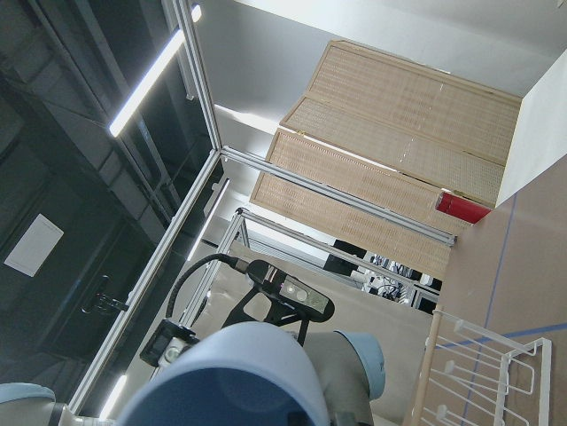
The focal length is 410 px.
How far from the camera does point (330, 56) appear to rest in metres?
2.397

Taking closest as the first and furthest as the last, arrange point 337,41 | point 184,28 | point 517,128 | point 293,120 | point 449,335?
point 184,28 → point 449,335 → point 517,128 → point 293,120 → point 337,41

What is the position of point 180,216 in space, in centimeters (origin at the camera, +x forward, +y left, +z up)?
(142.0, 35.9, -1.9)

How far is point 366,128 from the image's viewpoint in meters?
2.157

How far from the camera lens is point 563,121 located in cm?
119.0

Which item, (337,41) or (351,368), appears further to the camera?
(337,41)

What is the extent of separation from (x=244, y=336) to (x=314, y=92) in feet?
7.328

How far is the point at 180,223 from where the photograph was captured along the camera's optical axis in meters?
1.419

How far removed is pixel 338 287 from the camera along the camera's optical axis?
76.74 inches

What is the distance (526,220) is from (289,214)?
1.161 meters

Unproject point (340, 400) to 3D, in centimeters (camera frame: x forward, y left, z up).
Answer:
(38.7, -5.4, -17.9)

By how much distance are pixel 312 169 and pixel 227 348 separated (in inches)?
72.27

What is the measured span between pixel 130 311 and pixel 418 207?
1296 millimetres

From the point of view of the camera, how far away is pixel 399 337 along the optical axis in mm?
1846

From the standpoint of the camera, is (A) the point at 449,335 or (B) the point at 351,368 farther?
(A) the point at 449,335

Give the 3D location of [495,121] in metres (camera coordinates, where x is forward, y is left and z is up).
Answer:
(2.201, -1.143, 0.487)

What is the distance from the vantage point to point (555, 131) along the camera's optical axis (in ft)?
3.983

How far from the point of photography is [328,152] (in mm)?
1955

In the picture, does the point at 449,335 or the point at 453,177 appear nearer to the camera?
the point at 449,335

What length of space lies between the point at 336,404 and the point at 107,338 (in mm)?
1079

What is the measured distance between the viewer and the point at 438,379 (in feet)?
3.583

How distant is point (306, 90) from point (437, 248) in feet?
3.591

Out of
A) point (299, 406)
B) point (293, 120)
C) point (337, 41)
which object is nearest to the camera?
point (299, 406)
